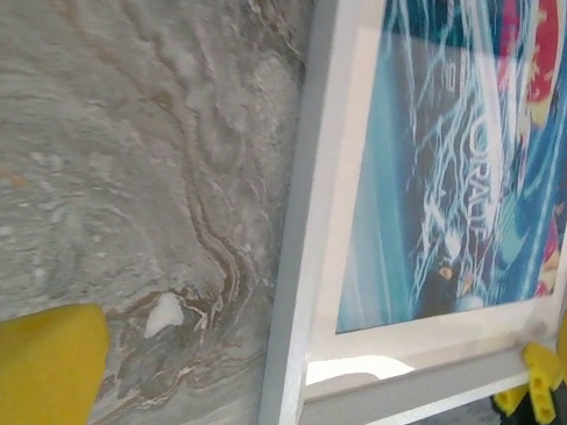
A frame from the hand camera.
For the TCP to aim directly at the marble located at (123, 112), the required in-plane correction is 0.072 meters to the left and 0.018 meters up.
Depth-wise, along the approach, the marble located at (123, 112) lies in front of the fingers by 0.080 meters.
